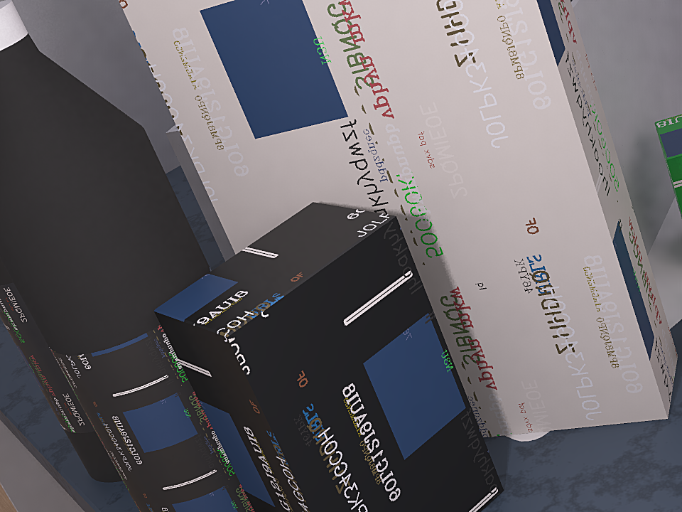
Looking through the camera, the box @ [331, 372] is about 55.2 centimetres away.
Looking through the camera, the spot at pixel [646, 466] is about 60.4 centimetres away.
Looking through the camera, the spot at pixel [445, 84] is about 57.2 centimetres away.
